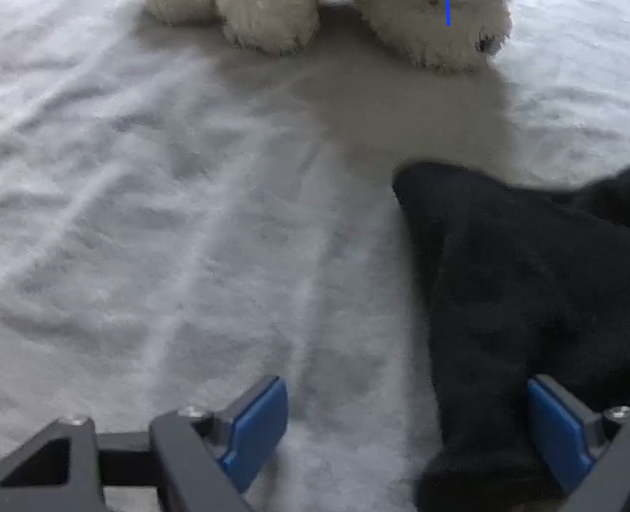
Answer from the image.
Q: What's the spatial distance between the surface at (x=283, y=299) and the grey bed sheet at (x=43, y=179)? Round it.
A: ~5 inches
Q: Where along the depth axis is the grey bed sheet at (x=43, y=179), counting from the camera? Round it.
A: ~9 inches
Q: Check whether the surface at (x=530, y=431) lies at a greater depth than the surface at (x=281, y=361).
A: nope
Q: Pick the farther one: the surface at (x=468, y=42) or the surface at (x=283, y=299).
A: the surface at (x=468, y=42)
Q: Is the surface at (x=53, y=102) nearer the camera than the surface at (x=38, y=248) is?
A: nope
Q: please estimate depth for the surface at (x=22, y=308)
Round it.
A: ~7 inches
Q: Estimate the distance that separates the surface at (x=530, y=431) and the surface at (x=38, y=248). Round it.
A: ~7 inches
